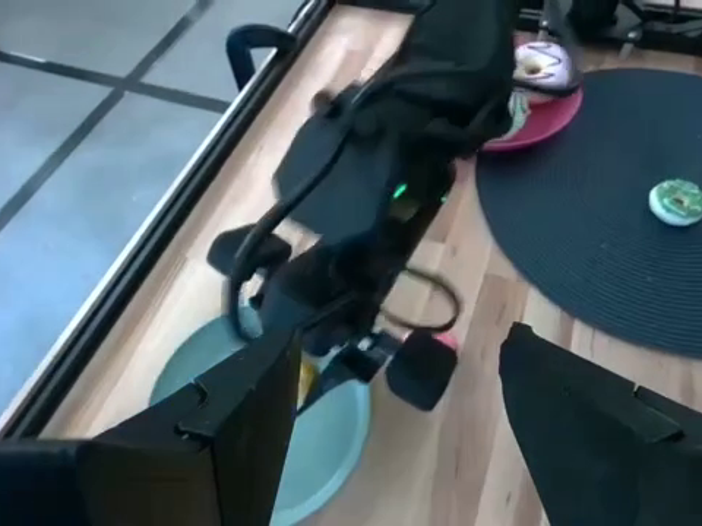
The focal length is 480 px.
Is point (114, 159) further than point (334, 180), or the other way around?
point (114, 159)

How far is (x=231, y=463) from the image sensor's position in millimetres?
64

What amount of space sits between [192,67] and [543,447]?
2357 mm

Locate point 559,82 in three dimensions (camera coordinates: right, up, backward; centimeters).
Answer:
(23.7, 20.5, -53.0)

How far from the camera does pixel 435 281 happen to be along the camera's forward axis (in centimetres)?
45.1

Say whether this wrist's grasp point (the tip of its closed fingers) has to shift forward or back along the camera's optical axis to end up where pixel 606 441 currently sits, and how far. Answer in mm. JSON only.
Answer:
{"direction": "back", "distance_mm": 42}

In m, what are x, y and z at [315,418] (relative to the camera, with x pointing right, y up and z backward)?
(-0.029, -0.128, -0.389)

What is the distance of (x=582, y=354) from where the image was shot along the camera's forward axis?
400 millimetres

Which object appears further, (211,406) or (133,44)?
(133,44)

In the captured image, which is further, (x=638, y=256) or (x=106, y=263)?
(x=106, y=263)

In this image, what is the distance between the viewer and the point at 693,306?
0.41 meters

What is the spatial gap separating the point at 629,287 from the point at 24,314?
1682mm

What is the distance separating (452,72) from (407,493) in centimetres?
29.7

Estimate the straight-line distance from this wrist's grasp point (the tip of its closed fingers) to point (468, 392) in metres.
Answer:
0.31

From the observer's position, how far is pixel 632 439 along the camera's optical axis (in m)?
0.06

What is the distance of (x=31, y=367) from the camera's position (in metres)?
1.40

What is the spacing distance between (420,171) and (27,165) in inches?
83.02

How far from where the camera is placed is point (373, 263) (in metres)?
0.28

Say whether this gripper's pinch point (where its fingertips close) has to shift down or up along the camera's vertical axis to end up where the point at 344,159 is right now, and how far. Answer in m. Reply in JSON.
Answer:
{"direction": "up", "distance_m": 0.070}

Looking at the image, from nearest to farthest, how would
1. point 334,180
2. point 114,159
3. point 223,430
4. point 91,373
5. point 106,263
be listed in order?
point 223,430 < point 334,180 < point 91,373 < point 106,263 < point 114,159

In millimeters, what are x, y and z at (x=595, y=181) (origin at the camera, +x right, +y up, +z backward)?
(261, 86, -494)

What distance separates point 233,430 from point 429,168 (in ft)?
0.73

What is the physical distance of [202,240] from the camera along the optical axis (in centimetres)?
50.5

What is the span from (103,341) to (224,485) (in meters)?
0.45

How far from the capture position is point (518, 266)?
449mm

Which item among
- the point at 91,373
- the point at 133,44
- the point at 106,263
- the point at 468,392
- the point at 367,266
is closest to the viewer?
the point at 367,266

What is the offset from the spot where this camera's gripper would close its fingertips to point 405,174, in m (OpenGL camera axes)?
(0.014, 0.064, -0.124)
